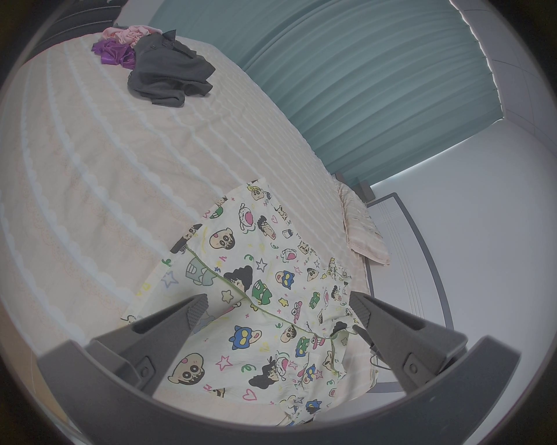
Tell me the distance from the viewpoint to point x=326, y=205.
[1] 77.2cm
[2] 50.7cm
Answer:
1
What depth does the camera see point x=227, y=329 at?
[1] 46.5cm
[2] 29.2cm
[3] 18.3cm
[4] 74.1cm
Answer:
3
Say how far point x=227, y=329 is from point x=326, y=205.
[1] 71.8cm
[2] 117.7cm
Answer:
1
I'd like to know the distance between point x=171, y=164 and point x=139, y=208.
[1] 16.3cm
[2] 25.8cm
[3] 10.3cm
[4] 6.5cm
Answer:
3
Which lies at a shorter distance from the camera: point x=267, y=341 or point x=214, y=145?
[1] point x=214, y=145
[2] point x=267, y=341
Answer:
2
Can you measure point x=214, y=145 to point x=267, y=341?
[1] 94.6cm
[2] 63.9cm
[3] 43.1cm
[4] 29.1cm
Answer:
3
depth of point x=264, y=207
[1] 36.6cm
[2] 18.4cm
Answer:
1
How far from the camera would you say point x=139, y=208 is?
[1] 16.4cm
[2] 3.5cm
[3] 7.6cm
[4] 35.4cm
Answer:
1
